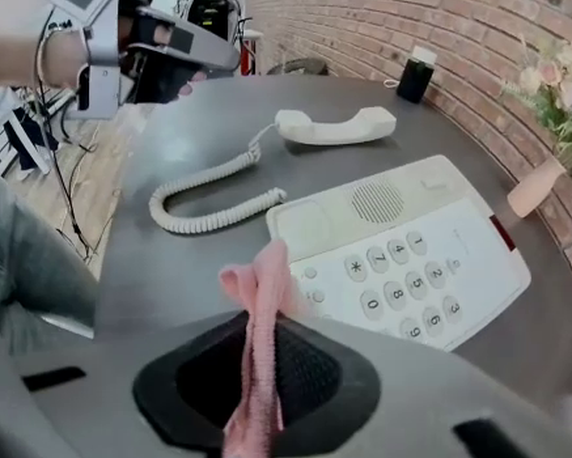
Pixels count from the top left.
How much farther the spot at x=89, y=195 is than the spot at x=130, y=85 from the camera: 91 centimetres.
By my estimate, the cloth @ x=257, y=293 is 11 centimetres from the camera.
Seen from the camera, the spot at x=426, y=232 lies at a depth of 15 centimetres.
The distance of the cloth @ x=257, y=293 from the spot at x=426, y=232 is about 14 centimetres.
Relative to the camera, the spot at x=165, y=92 sits at a depth of 16 centimetres.
